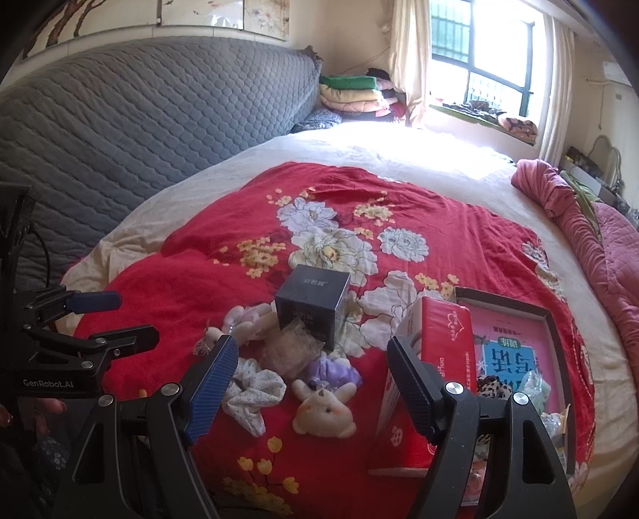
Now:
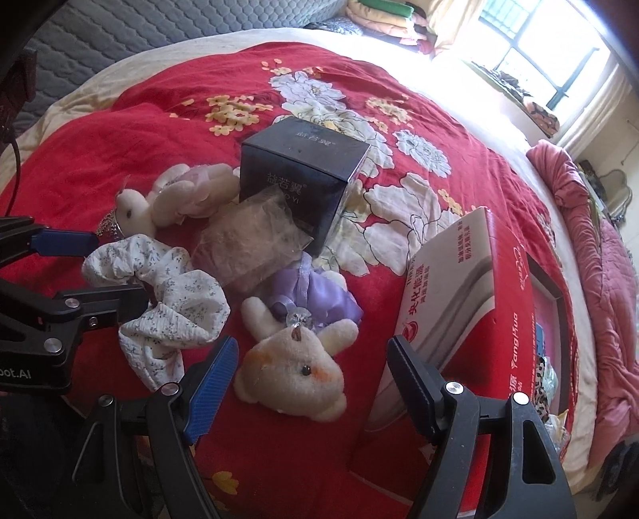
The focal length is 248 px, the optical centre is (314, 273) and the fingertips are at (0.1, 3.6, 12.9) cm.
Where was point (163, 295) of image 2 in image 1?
[249, 383]
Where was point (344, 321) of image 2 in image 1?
[348, 384]
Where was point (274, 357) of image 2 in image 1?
[311, 405]
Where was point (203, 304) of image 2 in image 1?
[272, 385]
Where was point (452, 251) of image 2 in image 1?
[405, 330]
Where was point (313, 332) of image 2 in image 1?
[331, 391]
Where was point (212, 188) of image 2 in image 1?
[262, 322]
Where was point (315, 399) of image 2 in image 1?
[336, 425]
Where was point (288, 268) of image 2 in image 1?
[314, 361]
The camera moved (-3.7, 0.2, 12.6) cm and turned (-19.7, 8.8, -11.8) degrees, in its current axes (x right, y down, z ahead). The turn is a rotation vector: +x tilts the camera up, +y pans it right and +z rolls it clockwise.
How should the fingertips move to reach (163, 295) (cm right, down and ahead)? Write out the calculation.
Same point in image 1: (249, 383)
Lens distortion: too large to triangulate
Depth by eye ≈ 11.3 cm
Right of the camera ≈ -8.0 cm
Down from the camera ≈ 1.2 cm
Offset = (right, down, depth) - fingertips = (-8.0, 1.2, 11.3) - (0.1, 3.6, 12.9) = (-8.1, -2.4, -1.6) cm
If I closed now, would that point be between the fingertips? no
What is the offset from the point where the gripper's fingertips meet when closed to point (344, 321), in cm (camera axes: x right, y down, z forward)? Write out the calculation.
Same point in image 1: (348, 384)
Lens distortion: small
With the camera's turn undone = (348, 384) rotated by (19.7, -8.8, 11.8) degrees = (295, 293)
Shift in x = 295 - 344 = -49 px
Pixels from centre = 295 - 314 = -19 px
Depth = (focal length · move right - pixels from centre · move ahead) / shift = (248 · (-3.7) - (-19) · 12.6) / (-49) = (-917.6 - (-239.4)) / (-49) = -678.2 / (-49) = 13.8 cm
Right of the camera = (x - centre x) · depth / focal length = (344 - 314) · 13.8 / 248 = 1.7 cm
Down from the camera = (y - centre y) · depth / focal length = (321 - 273) · 13.8 / 248 = 2.7 cm
Offset = (right, down, depth) - fingertips = (1.7, 2.7, 13.8) - (0.1, 3.6, 12.9) = (1.6, -0.9, 0.9) cm
If I closed now, would that point be between the fingertips? maybe
